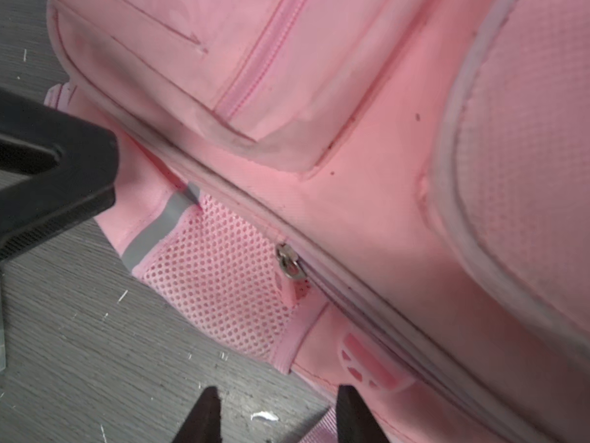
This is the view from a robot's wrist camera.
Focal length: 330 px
**To drag the bag seen at (436, 122) away from the centre of the photo, which way should it be pulled, left or right? Format: JSON**
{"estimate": "right"}

**Suppose the image were accidentally flipped top-to-bottom. On which side of centre would the bag seen at (436, 122) then be, right or left? Format: JSON**
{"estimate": "right"}

